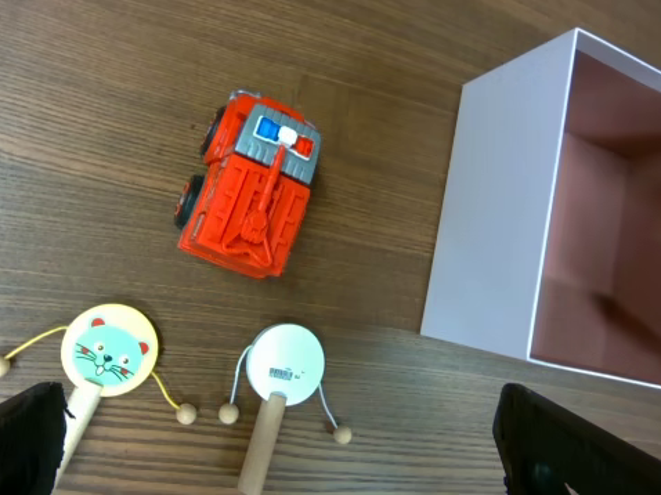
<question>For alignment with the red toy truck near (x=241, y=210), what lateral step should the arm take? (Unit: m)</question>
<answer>Close to 0.019 m left.</answer>
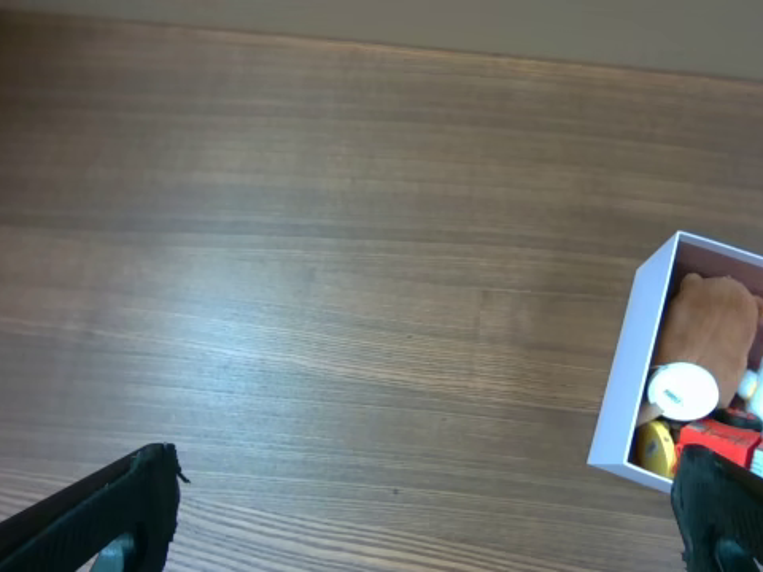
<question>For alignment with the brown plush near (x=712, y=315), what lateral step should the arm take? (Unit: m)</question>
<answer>Close to 0.220 m right.</answer>
